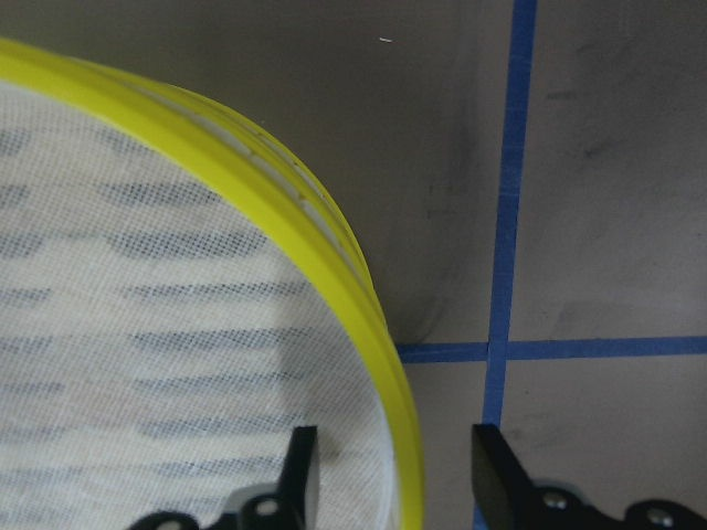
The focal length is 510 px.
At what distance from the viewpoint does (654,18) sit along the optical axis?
218mm

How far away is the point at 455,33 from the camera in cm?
21.3

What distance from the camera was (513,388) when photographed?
0.846ft

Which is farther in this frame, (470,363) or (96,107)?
(470,363)

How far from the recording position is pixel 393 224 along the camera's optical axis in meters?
0.23

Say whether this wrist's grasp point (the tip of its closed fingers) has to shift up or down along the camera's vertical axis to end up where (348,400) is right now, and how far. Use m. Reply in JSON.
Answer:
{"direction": "up", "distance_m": 0.019}

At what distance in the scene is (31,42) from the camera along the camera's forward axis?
200mm

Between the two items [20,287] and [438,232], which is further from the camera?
[438,232]

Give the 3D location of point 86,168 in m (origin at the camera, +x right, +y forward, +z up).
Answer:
(-0.069, 0.129, 0.024)

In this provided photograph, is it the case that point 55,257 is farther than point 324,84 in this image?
No

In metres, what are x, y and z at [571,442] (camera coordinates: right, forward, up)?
(0.112, 0.269, -0.095)

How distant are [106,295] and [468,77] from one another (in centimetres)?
16.5

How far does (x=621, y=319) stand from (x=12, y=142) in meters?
0.26

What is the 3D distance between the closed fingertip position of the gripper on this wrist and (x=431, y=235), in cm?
10.6

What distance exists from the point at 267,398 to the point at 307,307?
1.23 inches

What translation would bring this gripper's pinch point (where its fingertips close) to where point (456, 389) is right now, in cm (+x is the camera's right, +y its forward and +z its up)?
(3.7, 9.6, -0.4)

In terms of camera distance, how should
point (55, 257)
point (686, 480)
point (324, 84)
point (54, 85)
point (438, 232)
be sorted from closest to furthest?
point (54, 85) → point (55, 257) → point (324, 84) → point (438, 232) → point (686, 480)

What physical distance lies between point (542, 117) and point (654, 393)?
0.515ft

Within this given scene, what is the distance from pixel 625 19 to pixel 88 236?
0.23 m

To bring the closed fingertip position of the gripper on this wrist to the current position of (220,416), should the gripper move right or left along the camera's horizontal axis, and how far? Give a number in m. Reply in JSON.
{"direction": "left", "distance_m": 0.052}

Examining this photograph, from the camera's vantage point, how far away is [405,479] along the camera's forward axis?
122 millimetres

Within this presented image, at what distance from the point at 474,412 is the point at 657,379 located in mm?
98

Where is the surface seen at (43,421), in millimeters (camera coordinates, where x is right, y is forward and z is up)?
(-93, 149, -47)

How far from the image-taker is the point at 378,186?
226 millimetres

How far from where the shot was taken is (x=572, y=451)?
0.27 meters

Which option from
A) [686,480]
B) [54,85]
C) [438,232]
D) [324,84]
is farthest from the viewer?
[686,480]

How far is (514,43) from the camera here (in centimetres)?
21.6
